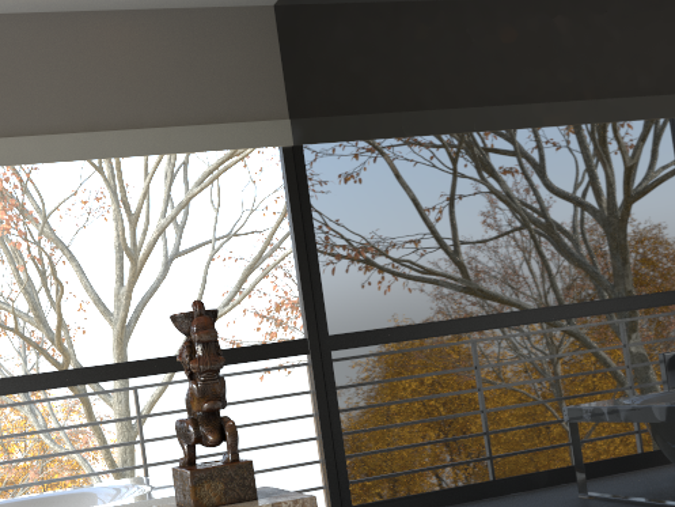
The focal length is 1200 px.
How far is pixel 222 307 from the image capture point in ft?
67.1

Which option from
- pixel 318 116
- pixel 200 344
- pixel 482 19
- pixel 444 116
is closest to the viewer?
pixel 200 344

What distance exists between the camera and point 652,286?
12.0 ft

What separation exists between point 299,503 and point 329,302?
14.8 feet

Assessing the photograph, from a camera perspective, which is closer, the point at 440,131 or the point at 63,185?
the point at 440,131

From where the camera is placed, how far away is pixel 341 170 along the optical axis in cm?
620

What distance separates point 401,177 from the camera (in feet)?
17.9

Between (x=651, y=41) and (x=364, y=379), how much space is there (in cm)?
302

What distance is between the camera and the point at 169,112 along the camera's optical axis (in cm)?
672

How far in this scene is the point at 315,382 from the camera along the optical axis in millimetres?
6792

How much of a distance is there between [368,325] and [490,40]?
6.43 feet

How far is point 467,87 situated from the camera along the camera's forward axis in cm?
474

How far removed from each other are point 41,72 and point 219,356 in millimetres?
4679

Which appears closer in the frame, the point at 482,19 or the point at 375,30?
the point at 482,19

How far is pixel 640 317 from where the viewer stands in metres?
3.75

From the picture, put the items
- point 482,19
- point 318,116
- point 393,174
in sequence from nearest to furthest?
point 482,19
point 393,174
point 318,116

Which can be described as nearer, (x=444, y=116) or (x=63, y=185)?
(x=444, y=116)

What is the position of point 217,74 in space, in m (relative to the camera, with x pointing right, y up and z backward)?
(-0.67, 1.00, -6.84)

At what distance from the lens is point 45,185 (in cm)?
848

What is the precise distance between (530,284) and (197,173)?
190 inches

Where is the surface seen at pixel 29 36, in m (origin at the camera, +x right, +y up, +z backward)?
(-1.65, 1.16, -6.53)

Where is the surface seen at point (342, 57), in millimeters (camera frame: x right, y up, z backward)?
(28, 966, -6013)

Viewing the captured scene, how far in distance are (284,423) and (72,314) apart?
1682 millimetres
